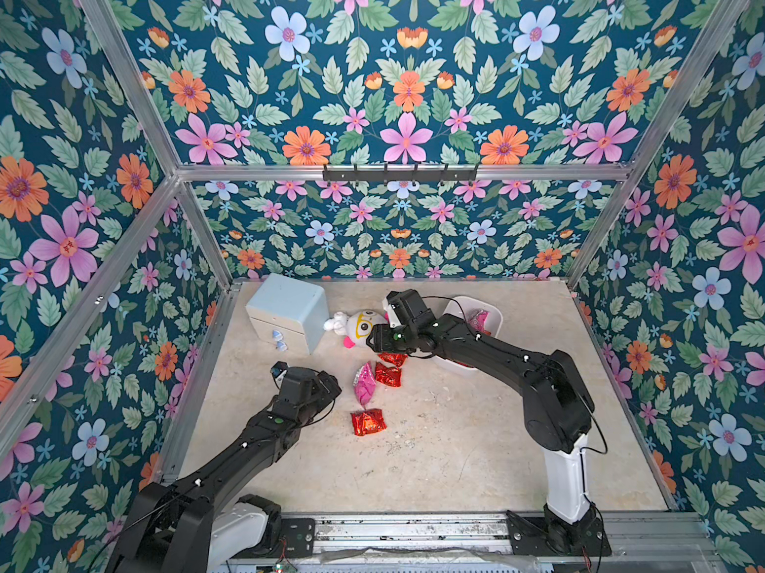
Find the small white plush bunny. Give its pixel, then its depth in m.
(337, 322), 1.057 m
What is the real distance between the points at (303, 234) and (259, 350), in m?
0.379
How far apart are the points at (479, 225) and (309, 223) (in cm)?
51.9
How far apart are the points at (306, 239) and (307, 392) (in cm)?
57.7
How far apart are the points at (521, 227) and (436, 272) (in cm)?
30.3
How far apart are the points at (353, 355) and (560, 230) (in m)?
0.743
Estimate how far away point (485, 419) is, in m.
0.924
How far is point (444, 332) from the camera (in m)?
0.675
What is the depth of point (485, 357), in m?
0.600
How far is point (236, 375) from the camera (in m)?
1.002
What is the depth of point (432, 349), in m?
0.693
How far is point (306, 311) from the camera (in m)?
0.946
